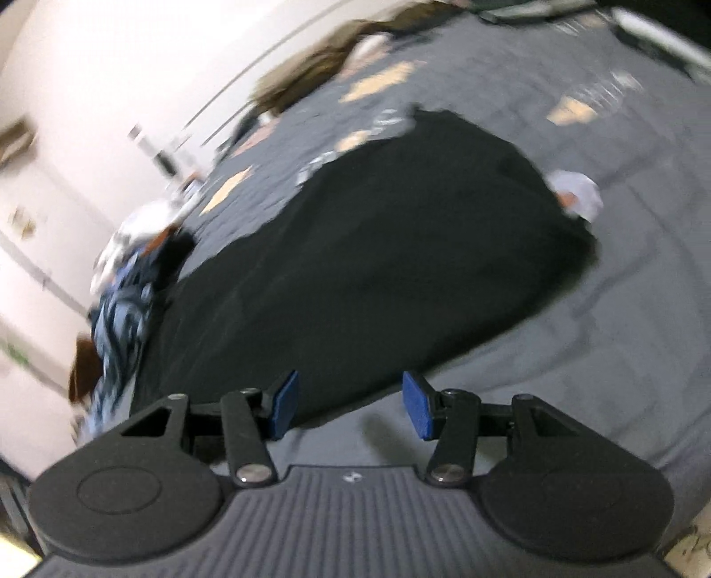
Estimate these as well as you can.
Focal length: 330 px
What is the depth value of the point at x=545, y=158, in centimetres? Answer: The point at x=545, y=158 sits about 24.6 cm away.
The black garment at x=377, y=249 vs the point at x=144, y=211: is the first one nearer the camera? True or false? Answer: True.
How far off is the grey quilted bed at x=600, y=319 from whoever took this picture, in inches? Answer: Around 5.8 in.
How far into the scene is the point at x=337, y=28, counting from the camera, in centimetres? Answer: I'd estimate 123.2 cm.
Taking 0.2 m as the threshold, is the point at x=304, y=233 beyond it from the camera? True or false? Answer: True.
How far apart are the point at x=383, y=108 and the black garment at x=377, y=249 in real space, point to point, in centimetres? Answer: 47.7 cm
